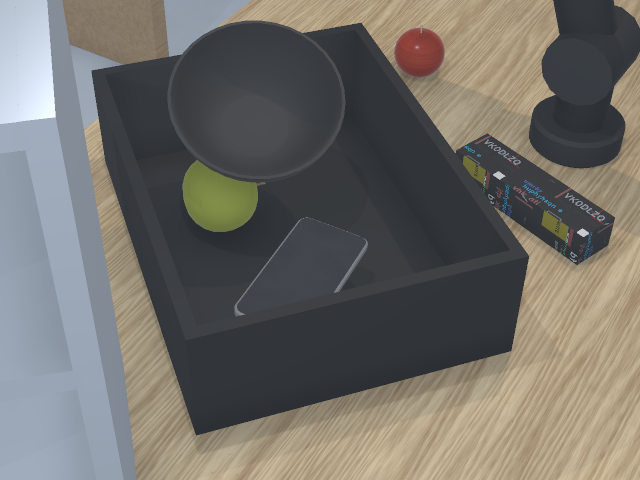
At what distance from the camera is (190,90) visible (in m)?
1.080

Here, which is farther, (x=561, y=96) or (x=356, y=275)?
(x=561, y=96)

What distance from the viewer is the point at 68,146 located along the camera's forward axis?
0.531 meters

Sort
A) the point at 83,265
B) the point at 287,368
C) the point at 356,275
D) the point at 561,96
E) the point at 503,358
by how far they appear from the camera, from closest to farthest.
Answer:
1. the point at 83,265
2. the point at 287,368
3. the point at 503,358
4. the point at 356,275
5. the point at 561,96

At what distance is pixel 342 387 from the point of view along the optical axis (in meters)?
0.959

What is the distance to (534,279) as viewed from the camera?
108.0cm

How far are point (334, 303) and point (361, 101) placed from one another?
0.403 metres

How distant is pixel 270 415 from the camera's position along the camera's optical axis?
951 millimetres

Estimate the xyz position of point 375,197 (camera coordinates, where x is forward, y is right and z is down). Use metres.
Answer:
(1.167, 0.059, -0.045)

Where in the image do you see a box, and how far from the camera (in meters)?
(537, 199), 1.110 meters

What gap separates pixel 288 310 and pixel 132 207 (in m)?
0.231

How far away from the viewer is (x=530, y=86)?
133.1 centimetres

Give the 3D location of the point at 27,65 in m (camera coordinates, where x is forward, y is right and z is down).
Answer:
(0.483, -0.129, -0.077)

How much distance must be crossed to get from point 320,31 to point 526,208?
0.975 ft

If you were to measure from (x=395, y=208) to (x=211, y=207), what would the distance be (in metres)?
0.203

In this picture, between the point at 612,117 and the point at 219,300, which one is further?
the point at 612,117

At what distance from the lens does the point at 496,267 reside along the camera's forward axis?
924 millimetres

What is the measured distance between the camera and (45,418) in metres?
0.731
